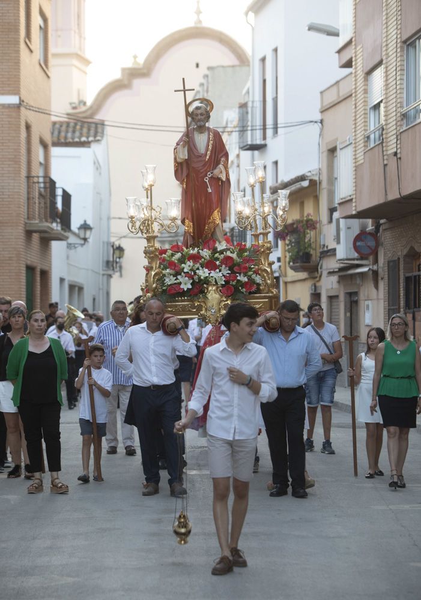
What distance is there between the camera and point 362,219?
24.9 meters

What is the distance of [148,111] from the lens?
60562mm

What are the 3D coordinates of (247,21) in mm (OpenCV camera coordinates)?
(1421, -10818, 39375)

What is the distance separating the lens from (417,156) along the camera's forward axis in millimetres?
17625

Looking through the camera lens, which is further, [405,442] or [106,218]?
[106,218]

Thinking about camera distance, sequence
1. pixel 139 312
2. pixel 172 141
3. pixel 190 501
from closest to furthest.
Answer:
pixel 190 501 → pixel 139 312 → pixel 172 141

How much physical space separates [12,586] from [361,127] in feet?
56.1

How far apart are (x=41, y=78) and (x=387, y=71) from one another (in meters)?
11.7

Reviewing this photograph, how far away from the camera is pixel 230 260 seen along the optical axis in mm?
12391

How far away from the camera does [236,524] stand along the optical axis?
6.92m

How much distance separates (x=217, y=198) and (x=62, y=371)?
14.1ft

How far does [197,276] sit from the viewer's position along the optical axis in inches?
485

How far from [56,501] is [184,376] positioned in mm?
5954

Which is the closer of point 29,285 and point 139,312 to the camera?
point 139,312

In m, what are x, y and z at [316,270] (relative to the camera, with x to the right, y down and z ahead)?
(3.16, -0.89, 30.38)

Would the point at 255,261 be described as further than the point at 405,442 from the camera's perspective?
Yes

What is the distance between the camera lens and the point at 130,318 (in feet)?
40.3

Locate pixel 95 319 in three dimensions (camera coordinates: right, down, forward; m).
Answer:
(-2.86, 0.49, 25.31)

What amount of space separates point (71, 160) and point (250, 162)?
23.7 feet

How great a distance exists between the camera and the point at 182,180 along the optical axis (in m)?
13.6

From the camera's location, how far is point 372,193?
807 inches

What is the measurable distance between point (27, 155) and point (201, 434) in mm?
17088

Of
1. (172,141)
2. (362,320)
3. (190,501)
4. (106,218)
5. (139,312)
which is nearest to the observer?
(190,501)
